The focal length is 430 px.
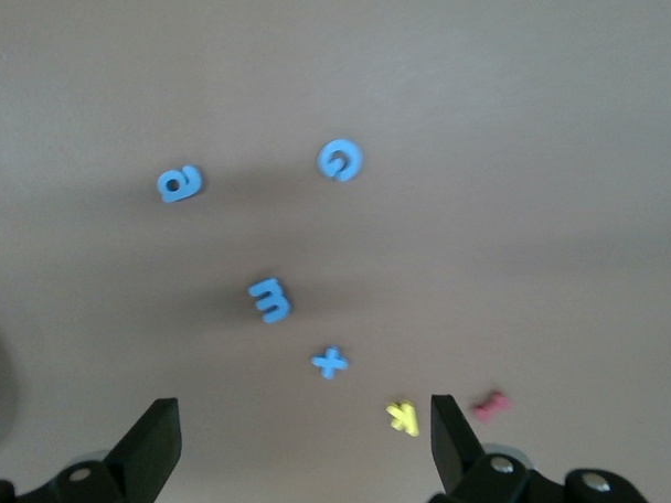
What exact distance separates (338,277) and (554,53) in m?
0.24

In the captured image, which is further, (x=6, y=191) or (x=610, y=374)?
(x=610, y=374)

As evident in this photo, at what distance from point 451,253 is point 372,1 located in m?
0.20

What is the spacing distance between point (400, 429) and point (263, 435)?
0.431 ft

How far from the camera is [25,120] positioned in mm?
331

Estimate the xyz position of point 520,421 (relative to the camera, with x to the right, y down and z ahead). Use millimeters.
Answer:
(177, 163, 408)

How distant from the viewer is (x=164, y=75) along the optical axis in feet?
1.06

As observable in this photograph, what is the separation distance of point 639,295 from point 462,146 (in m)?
0.21

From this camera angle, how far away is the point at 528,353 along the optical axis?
0.39 metres

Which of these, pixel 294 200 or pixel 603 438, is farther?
pixel 603 438

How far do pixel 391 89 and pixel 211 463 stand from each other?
0.38 meters

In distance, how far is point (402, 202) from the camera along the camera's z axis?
1.150 feet

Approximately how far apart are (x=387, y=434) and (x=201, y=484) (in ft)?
0.64

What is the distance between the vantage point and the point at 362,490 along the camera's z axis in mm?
427

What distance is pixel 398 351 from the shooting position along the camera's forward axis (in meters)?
0.39

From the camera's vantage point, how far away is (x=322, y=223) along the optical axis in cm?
35.5

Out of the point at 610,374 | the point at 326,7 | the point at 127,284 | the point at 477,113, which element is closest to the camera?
the point at 326,7

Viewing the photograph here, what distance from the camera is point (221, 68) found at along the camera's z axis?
322mm

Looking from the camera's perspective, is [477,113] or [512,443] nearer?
[477,113]

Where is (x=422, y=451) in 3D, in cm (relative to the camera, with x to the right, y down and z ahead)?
(8.4, 19.5, 41.6)

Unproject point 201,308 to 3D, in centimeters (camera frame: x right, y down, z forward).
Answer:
(-11.8, 5.0, 37.4)

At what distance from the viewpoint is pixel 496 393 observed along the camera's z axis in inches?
15.68

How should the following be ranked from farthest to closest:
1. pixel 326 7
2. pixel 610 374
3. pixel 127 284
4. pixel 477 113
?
1. pixel 610 374
2. pixel 127 284
3. pixel 477 113
4. pixel 326 7
